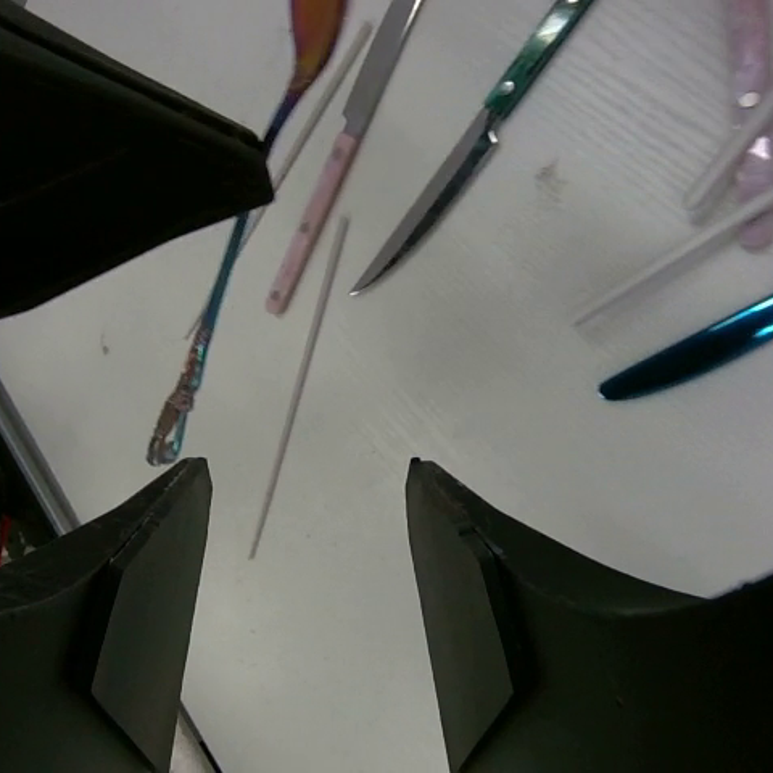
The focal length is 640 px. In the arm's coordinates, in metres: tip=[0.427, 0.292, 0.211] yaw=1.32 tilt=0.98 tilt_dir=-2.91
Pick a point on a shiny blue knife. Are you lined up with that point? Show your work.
Shiny blue knife: pixel (714, 347)
Going straight down, the gripper lands at: (541, 417)
Gap right in the image: about 0.072 m
Gap up in the image: about 0.033 m
Image right, in the arm's axes = (cos(yaw), sin(yaw)) = (cos(1.32), sin(1.32)) = (0.248, 0.969)
Image up, in the arm's axes = (-sin(yaw), cos(yaw)) = (-0.969, 0.248)
Move = gap right * image right + gap up * image up = 0.072 * (0.248, 0.969) + 0.033 * (-0.969, 0.248) = (-0.014, 0.078) m
Target = tip + move = (0.427, 0.292) + (-0.014, 0.078) = (0.413, 0.370) m
Length of the move = sqrt((-0.014)^2 + 0.078^2) = 0.079 m
Lined up (within 0.02 m)? 0.079 >= 0.02, so no
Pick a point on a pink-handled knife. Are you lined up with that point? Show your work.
Pink-handled knife: pixel (380, 63)
Going straight down, the gripper lands at: (541, 417)
Gap right in the image: about -0.086 m
Gap up in the image: about 0.195 m
Image right, in the arm's axes = (cos(yaw), sin(yaw)) = (cos(1.32), sin(1.32)) = (0.248, 0.969)
Image up, in the arm's axes = (-sin(yaw), cos(yaw)) = (-0.969, 0.248)
Move = gap right * image right + gap up * image up = -0.086 * (0.248, 0.969) + 0.195 * (-0.969, 0.248) = (-0.210, -0.035) m
Target = tip + move = (0.427, 0.292) + (-0.210, -0.035) = (0.217, 0.257) m
Length of the move = sqrt((-0.210)^2 + (-0.035)^2) = 0.213 m
Lined up (within 0.02 m)? 0.213 >= 0.02, so no
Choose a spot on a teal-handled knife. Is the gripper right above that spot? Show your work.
Teal-handled knife: pixel (466, 160)
Going straight down, the gripper lands at: (541, 417)
Gap right in the image: about -0.037 m
Gap up in the image: about 0.132 m
Image right, in the arm's axes = (cos(yaw), sin(yaw)) = (cos(1.32), sin(1.32)) = (0.248, 0.969)
Image up, in the arm's axes = (-sin(yaw), cos(yaw)) = (-0.969, 0.248)
Move = gap right * image right + gap up * image up = -0.037 * (0.248, 0.969) + 0.132 * (-0.969, 0.248) = (-0.137, -0.003) m
Target = tip + move = (0.427, 0.292) + (-0.137, -0.003) = (0.290, 0.289) m
Length of the move = sqrt((-0.137)^2 + (-0.003)^2) = 0.137 m
Lined up (within 0.02 m)? 0.137 >= 0.02, so no
